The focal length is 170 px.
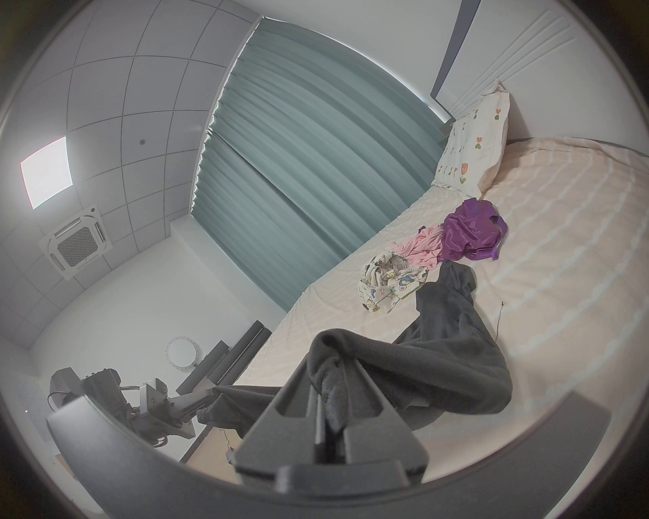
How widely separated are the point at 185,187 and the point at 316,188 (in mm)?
2324

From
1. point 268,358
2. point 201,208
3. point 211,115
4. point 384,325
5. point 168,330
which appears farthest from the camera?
point 201,208

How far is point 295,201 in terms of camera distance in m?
1.91

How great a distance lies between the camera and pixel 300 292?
8.766ft

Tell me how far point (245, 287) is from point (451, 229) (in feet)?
10.06

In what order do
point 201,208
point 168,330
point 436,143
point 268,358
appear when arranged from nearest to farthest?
point 268,358
point 436,143
point 168,330
point 201,208

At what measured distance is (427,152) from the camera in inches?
47.20

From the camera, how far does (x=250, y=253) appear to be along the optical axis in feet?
8.79

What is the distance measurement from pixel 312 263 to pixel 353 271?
4.041 feet

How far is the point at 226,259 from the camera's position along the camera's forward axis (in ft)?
9.52

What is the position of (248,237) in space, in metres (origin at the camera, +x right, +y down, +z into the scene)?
(-1.133, -0.343, 2.500)

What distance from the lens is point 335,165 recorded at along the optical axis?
154.3 centimetres

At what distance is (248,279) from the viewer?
2.97 meters

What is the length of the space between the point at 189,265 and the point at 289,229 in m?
2.18

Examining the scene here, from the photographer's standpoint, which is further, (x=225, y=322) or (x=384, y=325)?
(x=225, y=322)

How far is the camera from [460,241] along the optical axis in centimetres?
34.4

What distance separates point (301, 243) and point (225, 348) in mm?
1929

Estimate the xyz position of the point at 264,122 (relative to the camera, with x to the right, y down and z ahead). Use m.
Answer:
(-0.640, -1.479, 1.540)

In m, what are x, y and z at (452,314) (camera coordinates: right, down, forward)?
(0.233, 0.099, 0.267)

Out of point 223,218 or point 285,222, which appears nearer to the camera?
point 285,222

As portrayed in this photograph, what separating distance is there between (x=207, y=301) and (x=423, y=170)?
11.467 feet

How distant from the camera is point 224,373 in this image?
201.2 centimetres

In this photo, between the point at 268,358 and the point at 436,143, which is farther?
the point at 436,143
